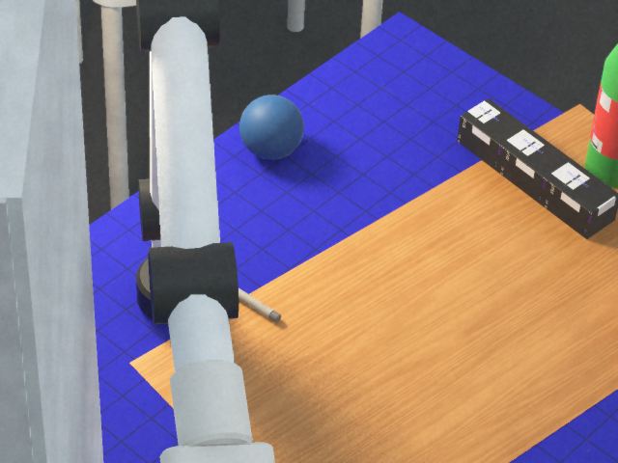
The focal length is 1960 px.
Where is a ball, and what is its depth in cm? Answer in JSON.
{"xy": [271, 127], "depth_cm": 198.0}
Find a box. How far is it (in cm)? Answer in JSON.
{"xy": [538, 168], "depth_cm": 197.9}
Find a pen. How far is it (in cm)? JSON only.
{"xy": [259, 306], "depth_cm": 187.6}
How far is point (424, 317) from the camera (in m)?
1.89
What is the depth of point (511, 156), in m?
2.00
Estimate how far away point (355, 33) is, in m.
3.32
